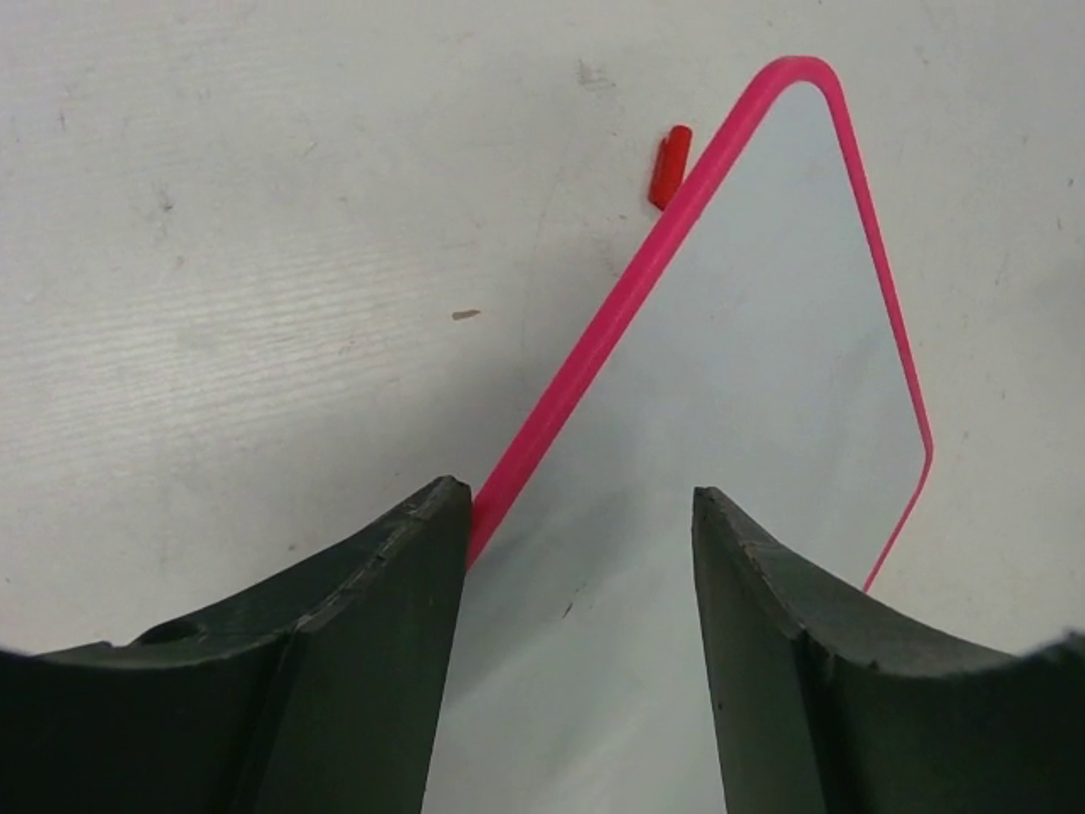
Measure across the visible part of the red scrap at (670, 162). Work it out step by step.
Real span: about 4.1 cm
Opposite edges: (659, 209), (680, 127)
Span in pixels = sqrt((680 - 659)^2 + (209 - 127)^2) = 85 px
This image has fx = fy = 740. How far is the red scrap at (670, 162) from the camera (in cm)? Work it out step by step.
Distance = focal length * real span / span in pixels = 740 * 4.1 / 85 = 35.7 cm
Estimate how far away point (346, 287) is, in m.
0.31
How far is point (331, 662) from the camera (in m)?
0.08
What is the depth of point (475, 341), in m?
0.33
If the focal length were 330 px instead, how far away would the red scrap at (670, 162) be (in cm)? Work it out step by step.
Distance = focal length * real span / span in pixels = 330 * 4.1 / 85 = 15.9 cm
